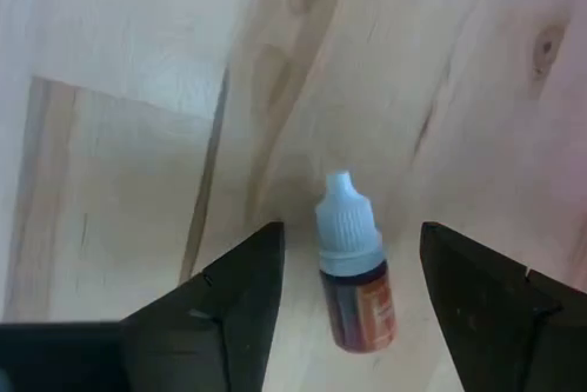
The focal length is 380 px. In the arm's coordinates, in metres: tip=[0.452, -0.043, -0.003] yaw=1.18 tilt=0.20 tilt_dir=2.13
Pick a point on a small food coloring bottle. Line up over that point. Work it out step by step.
Small food coloring bottle: pixel (351, 277)
Going straight down, the gripper lands at: (361, 245)
Offset right in the picture ≈ -0.006 m
Offset up in the picture ≈ -0.002 m
Picture right, in the arm's axes = (cos(yaw), sin(yaw)) = (cos(1.18), sin(1.18)) = (0.381, 0.925)
Picture up, in the arm's axes = (-sin(yaw), cos(yaw)) = (-0.925, 0.381)
Move = offset right × picture right + offset up × picture up = -0.006 × (0.381, 0.925) + (-0.002) × (-0.925, 0.381) = (0.000, -0.006) m
Goal = tip + move = (0.452, -0.043) + (0.000, -0.006) = (0.452, -0.049) m
Distance to move = √(0.000² + (-0.006)²) = 0.006 m
Lined up before the move (within 0.02 m)? 0.006 < 0.02, so yes
